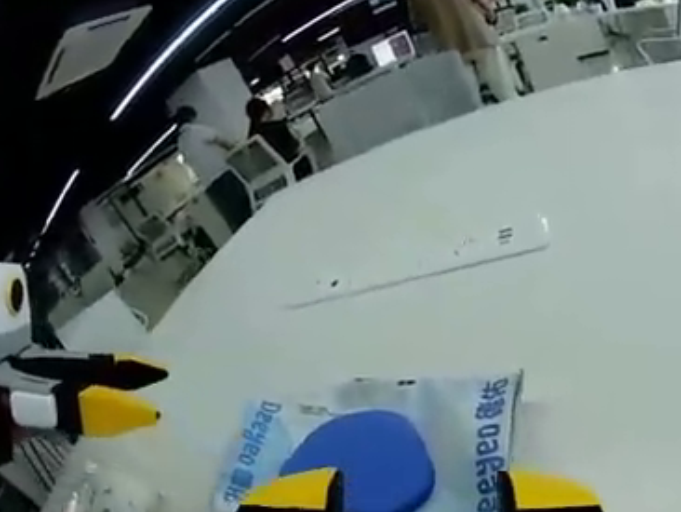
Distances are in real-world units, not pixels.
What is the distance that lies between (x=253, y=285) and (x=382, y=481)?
1.482ft

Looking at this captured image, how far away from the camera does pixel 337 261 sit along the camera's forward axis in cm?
50.2

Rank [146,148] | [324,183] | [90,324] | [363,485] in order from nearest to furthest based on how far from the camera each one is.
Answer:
[363,485] < [324,183] < [90,324] < [146,148]

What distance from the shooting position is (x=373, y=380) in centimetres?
26.2

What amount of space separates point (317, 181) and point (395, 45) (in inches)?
101.30

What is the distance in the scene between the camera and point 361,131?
1073mm

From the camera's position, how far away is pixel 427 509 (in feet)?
0.538

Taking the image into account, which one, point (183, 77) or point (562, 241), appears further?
point (183, 77)

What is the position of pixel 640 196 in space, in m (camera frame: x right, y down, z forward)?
(0.270, -0.063, 0.281)

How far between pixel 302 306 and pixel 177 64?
19.517ft

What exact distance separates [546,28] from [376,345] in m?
2.884

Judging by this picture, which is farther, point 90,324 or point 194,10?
point 194,10

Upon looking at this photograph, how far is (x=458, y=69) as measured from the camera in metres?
0.917

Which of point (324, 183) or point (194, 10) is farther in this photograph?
point (194, 10)

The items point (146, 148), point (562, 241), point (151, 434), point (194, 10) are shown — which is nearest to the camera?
point (562, 241)

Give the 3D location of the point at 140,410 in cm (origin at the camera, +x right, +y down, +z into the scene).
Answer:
(-12.4, 8.7, 20.0)

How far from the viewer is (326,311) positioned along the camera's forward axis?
0.414 m

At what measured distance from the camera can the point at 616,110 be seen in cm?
46.4

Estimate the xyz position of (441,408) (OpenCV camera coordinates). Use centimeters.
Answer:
(5.6, 8.7, 20.7)

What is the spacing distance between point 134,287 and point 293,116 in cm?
322.9

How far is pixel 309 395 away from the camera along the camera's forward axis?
287 millimetres

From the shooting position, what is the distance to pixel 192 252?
4.587 m

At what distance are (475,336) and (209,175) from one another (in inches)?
134.20
